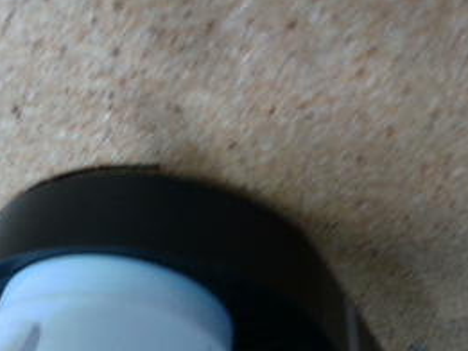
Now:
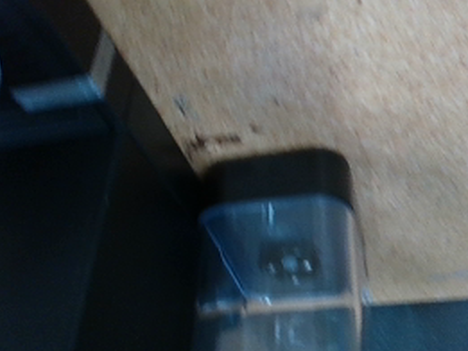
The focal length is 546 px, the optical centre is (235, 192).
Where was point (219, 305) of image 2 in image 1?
out of view
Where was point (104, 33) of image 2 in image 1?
[345, 298]
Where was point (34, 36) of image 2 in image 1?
[299, 338]
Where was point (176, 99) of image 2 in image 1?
[412, 345]
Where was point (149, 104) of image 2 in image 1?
out of view
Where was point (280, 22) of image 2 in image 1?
out of view
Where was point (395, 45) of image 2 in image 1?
out of view
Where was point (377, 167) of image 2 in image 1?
out of view
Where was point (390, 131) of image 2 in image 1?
out of view
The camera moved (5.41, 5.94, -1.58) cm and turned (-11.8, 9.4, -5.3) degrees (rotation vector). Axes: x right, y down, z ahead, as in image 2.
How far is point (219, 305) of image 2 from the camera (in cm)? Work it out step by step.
In image 1: out of view, so can't triangulate
Depth by eye ≈ 25.0 cm
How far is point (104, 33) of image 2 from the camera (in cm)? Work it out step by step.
In image 1: (345, 298)
Lens distortion: small
Without the rotation = (345, 298) rotated by (11.8, -9.4, 5.3) degrees = (248, 189)
Shift in y = 189 - 33 = 156 px
Pixels from centre = 189 - 192 = -3 px
Depth = (focal length * move down - pixels from centre * move ahead) / shift = (546 * 5.94 - (-3) * (-1.58)) / 156 = (3243.24 - 4.74) / 156 = 3238.5 / 156 = 20.8 cm
